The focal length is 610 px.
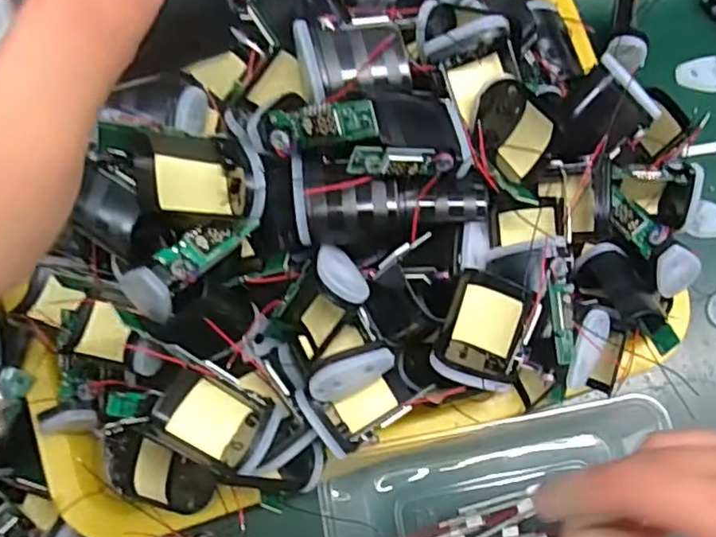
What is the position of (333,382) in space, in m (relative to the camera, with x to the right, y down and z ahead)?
(-0.008, 0.047, 0.250)

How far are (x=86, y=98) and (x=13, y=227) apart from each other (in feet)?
0.098

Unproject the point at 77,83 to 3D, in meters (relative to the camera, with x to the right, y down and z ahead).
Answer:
(-0.052, -0.034, 0.138)

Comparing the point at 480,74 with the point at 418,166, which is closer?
the point at 418,166

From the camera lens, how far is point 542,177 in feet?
0.902

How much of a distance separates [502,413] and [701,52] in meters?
0.266

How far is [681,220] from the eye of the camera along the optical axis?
0.966ft

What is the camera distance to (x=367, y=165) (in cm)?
24.3

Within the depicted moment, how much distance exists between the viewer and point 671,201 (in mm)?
301

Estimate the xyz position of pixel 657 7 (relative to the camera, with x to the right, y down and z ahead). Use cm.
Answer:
(19.0, -16.1, 37.9)

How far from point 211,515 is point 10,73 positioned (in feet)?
0.751

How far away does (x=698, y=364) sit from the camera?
318 mm

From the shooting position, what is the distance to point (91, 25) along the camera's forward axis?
0.448 ft

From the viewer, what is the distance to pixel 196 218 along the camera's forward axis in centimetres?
25.7

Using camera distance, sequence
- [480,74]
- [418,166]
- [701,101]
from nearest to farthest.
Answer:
[418,166] → [480,74] → [701,101]

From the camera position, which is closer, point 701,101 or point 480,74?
point 480,74

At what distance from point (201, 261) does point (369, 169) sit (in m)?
0.073

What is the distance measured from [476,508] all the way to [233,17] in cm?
25.7

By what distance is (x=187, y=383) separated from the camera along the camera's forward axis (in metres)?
0.259

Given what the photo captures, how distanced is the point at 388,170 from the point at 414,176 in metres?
0.011

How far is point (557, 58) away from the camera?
318mm

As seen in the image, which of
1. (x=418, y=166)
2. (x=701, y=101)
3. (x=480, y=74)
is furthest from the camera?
(x=701, y=101)
